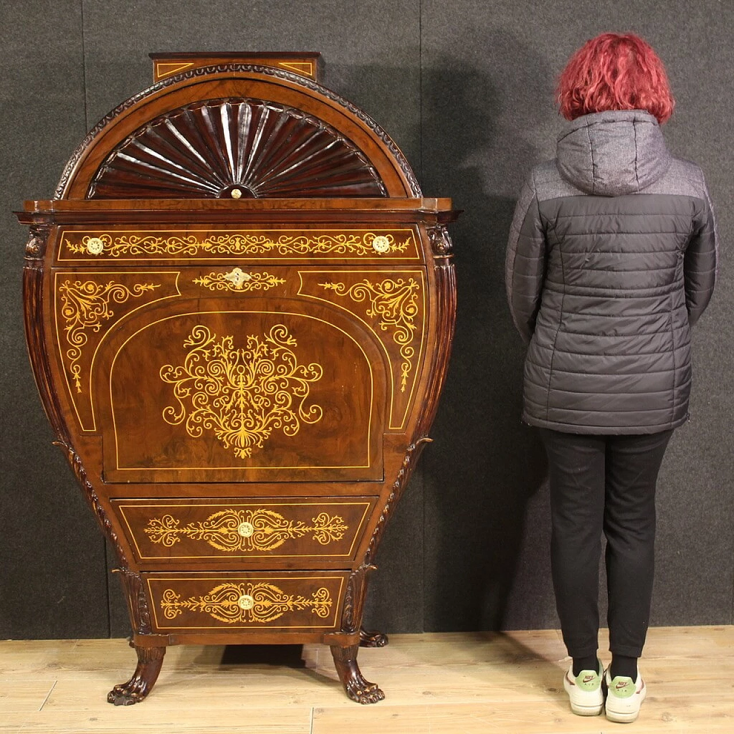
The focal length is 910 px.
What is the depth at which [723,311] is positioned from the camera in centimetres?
286

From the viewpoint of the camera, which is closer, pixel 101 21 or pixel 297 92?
pixel 297 92

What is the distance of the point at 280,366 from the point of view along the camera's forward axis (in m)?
2.30

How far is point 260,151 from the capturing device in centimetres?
227

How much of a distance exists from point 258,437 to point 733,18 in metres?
1.91

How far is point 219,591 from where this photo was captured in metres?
2.45

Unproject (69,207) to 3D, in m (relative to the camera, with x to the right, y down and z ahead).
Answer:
(-0.73, -0.39, 2.21)

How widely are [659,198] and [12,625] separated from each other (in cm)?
236

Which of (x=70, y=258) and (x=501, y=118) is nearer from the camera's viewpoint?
(x=70, y=258)

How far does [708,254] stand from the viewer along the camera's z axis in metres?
2.29

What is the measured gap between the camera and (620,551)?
238cm

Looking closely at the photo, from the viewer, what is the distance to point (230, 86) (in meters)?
2.24

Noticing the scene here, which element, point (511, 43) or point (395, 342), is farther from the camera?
point (511, 43)

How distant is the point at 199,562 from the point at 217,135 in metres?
1.11

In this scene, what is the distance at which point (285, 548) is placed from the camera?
7.91ft

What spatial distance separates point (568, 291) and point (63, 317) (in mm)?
1261

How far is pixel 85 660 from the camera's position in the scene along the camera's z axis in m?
2.80

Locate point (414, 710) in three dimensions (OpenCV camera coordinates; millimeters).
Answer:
(131, 940, 2484)

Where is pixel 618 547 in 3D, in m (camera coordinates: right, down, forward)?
(0.66, 0.47, 2.38)

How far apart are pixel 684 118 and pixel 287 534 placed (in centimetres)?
173

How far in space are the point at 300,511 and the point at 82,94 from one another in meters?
1.42
